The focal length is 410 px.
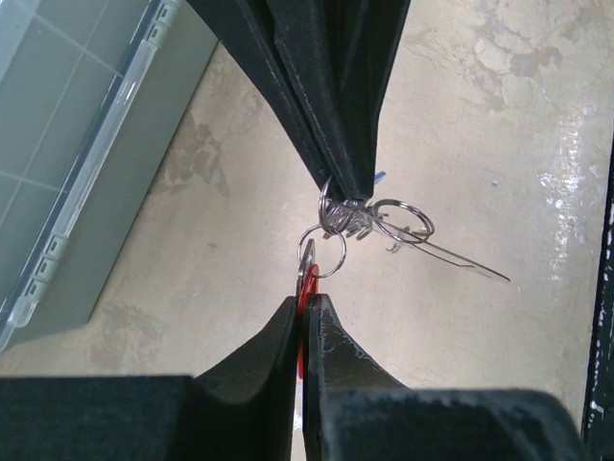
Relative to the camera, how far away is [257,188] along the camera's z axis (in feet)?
1.450

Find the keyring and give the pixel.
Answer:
(343, 254)

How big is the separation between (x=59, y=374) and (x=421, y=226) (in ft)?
1.394

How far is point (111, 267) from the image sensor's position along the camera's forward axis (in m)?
0.471

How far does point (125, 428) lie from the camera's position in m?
0.032

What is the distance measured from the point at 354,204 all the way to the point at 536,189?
30.3 cm

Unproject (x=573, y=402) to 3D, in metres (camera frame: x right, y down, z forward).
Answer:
(0.230, 0.149, 0.339)

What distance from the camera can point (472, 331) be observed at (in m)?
0.368

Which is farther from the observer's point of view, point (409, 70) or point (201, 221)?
point (201, 221)

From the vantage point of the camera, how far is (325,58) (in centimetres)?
10.8

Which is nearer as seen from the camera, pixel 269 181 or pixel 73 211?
pixel 73 211

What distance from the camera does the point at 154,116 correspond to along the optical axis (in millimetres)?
423

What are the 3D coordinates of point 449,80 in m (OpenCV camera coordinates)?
(0.144, -0.151, 0.407)

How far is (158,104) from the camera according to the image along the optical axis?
1.373 feet

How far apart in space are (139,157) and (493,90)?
1.184 ft

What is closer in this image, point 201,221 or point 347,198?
point 347,198

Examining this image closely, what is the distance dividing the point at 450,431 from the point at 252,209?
416mm

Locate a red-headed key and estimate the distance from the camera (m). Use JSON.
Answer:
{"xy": [304, 289], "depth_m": 0.136}

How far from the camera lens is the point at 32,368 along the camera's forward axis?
477mm
